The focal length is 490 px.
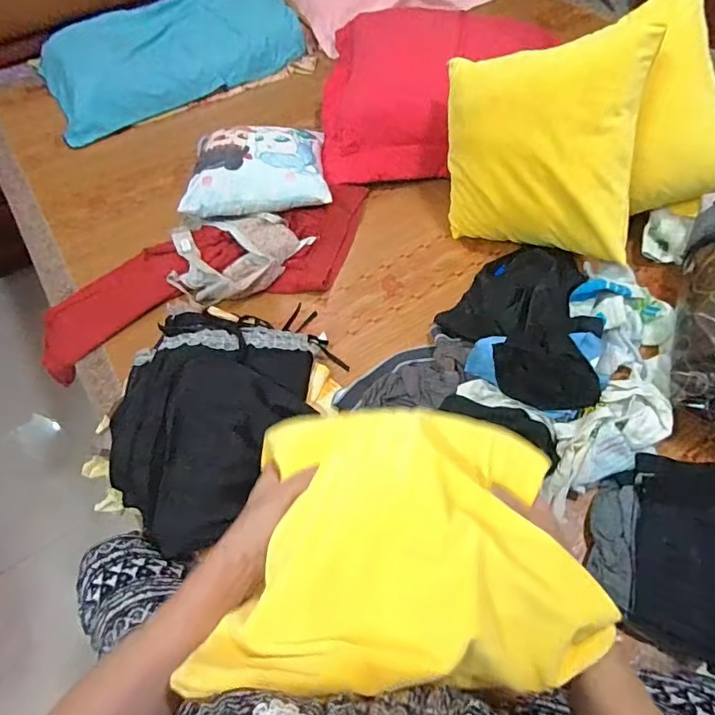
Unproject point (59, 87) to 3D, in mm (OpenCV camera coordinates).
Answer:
(-745, -678, 1238)

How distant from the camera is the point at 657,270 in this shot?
920 millimetres

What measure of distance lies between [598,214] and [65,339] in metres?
0.95

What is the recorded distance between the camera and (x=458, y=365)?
2.634 feet

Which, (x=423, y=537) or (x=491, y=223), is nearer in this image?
(x=423, y=537)

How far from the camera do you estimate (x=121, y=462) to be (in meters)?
0.69

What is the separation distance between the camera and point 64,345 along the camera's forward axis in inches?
34.75

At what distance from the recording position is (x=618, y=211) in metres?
0.79

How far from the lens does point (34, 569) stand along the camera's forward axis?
115.6 centimetres

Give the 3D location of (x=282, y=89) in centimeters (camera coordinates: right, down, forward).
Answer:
(-19.7, -70.6, 128.8)

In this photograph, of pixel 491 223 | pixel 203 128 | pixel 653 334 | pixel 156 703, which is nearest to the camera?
pixel 156 703

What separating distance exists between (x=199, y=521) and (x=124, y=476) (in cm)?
12.2

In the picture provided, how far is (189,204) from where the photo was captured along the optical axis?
972 millimetres

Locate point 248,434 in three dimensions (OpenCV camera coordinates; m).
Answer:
(-0.163, 0.115, 0.730)

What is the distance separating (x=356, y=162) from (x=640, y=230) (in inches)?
22.96

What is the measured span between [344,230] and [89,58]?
82.9 cm

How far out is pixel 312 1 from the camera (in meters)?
1.41

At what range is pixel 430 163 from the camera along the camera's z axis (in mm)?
1041

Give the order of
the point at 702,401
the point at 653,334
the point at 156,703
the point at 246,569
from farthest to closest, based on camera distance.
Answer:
1. the point at 653,334
2. the point at 702,401
3. the point at 246,569
4. the point at 156,703

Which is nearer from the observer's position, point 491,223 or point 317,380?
point 317,380

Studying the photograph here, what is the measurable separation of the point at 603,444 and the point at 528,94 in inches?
21.69

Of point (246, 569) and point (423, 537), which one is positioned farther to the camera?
point (246, 569)

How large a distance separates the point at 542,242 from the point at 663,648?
0.64 metres
